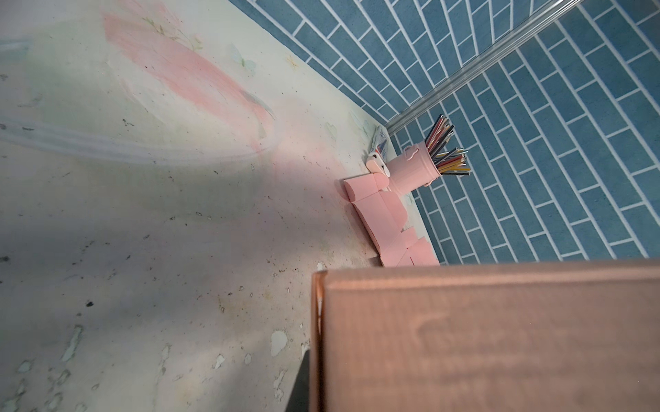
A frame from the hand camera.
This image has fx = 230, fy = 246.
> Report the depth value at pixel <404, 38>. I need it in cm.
Maybe 55.1 centimeters.
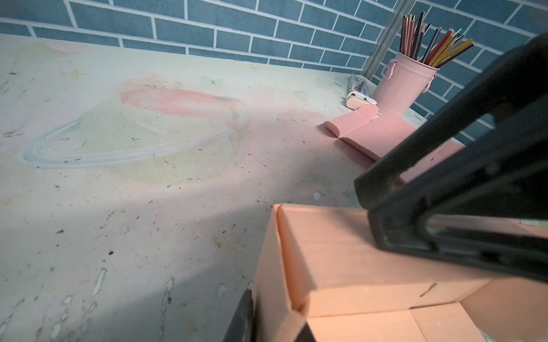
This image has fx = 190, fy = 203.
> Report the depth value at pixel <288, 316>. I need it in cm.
Maybe 5.5 centimeters.
